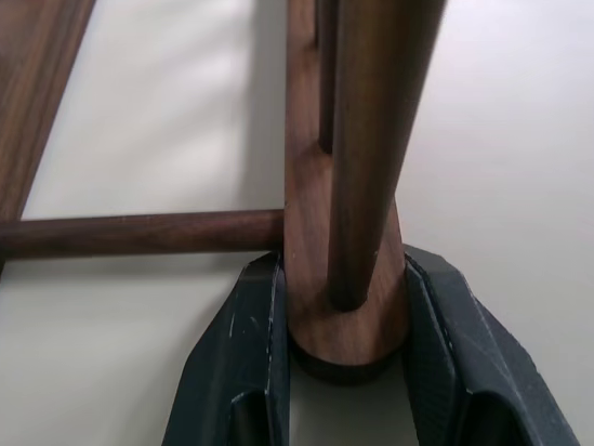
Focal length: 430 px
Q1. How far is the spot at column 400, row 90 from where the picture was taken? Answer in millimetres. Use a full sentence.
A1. The spot at column 400, row 90 appears at a camera distance of 42 mm.

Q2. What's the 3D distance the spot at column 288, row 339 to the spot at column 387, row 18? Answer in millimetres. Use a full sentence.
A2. The distance of the spot at column 288, row 339 from the spot at column 387, row 18 is about 61 mm.

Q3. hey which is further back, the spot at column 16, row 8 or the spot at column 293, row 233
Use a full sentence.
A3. As for the spot at column 16, row 8 and the spot at column 293, row 233, the farther away is the spot at column 16, row 8.

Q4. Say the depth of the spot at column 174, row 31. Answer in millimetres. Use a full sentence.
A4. From the look of it, the spot at column 174, row 31 is 154 mm from the camera.

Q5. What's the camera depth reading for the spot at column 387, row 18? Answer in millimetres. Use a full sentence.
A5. From the viewpoint of this photo, the spot at column 387, row 18 is 36 mm away.

